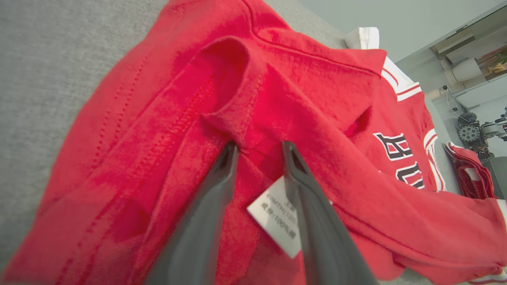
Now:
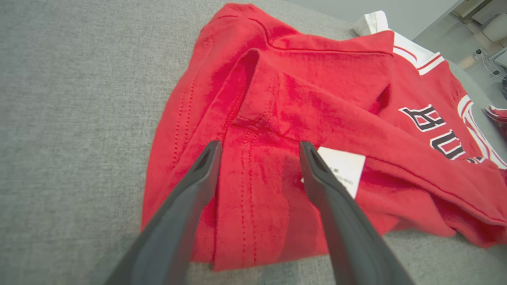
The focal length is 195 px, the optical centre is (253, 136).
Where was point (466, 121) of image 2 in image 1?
[429, 154]
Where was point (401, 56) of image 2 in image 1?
[385, 78]
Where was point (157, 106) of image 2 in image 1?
[87, 79]
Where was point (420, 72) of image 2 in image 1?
[398, 98]
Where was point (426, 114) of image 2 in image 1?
[397, 143]
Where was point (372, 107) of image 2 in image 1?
[349, 128]
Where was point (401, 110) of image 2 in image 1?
[376, 135]
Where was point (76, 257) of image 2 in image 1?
out of view
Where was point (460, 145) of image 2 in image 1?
[421, 179]
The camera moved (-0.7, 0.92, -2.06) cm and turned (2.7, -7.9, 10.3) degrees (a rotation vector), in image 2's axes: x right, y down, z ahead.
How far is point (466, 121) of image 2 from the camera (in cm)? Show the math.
Same point in image 1: (429, 154)
Lens distortion: too large to triangulate
Estimated depth: about 24.1 cm
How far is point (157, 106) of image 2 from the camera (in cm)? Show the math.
Same point in image 1: (87, 79)
Lens distortion: too large to triangulate
Estimated depth: about 11.3 cm
